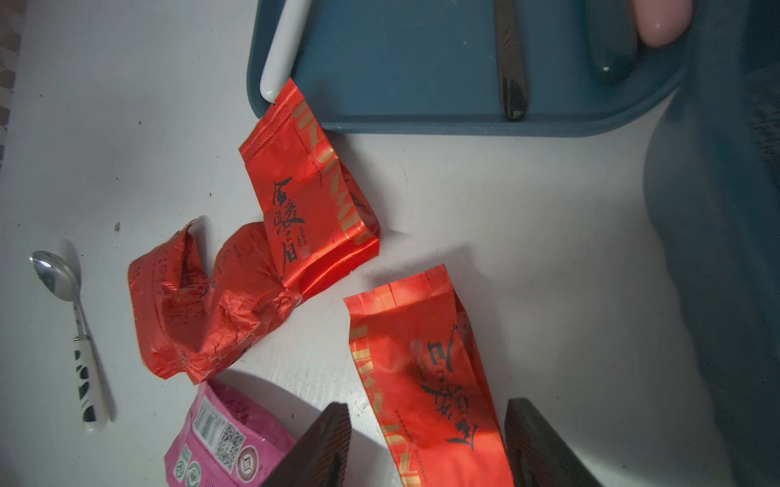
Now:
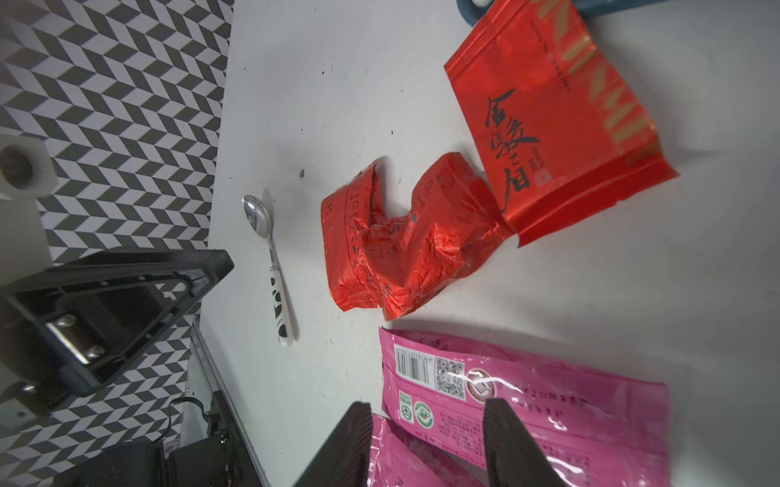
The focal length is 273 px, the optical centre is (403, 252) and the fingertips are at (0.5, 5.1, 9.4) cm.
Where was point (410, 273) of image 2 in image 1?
[204, 338]
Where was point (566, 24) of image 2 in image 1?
[317, 137]
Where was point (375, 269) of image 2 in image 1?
[172, 337]
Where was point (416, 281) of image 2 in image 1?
[211, 346]
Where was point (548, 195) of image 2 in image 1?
[308, 266]
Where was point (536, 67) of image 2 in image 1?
[303, 164]
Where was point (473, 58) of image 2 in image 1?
[259, 147]
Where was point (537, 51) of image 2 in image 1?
[302, 152]
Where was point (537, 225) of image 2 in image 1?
[309, 288]
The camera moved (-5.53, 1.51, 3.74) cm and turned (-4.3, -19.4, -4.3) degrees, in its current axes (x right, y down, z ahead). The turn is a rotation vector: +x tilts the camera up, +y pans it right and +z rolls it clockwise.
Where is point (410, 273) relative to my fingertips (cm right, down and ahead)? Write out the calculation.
In image 1: (204, 338)
Lens distortion: small
With the camera's turn undone = (204, 338) rotated by (4.3, 19.4, 4.3) degrees = (319, 295)
Disparity in x = 319 − 410 = -91 px
Pixels from centre = 319 − 403 = -84 px
Depth = (focal length × move right − pixels from centre × move ahead) / disparity = (273 × (-5.53) − (-84) × 3.74) / (-91) = (-1509.69 − (-314.16)) / (-91) = -1195.53 / (-91) = 13.1 cm
Right of the camera = (x − centre x) × depth / focal length = (410 − 403) × 13.1 / 273 = 0.3 cm
Down from the camera = (y − centre y) × depth / focal length = (273 − 252) × 13.1 / 273 = 1.0 cm
From the fingertips = (right, down, depth) − fingertips = (0.3, 1.0, 13.1) − (0.5, 5.1, 9.4) = (-0.2, -4.1, 3.7) cm
Between the fingers? no
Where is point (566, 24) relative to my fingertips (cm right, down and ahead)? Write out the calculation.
In image 1: (317, 137)
Lens distortion: small
With the camera's turn undone = (317, 137) rotated by (4.3, 19.4, 4.3) degrees = (420, 115)
Disparity in x = 420 − 566 = -146 px
Pixels from centre = 420 − 403 = 17 px
Depth = (focal length × move right − pixels from centre × move ahead) / disparity = (273 × (-5.53) − 17 × 3.74) / (-146) = (-1509.69 − 63.58) / (-146) = -1573.27 / (-146) = 10.8 cm
Right of the camera ≈ 6.4 cm
Down from the camera ≈ -8.5 cm
From the fingertips = (right, down, depth) − fingertips = (6.4, -8.5, 10.8) − (0.5, 5.1, 9.4) = (5.9, -13.6, 1.4) cm
Between the fingers? no
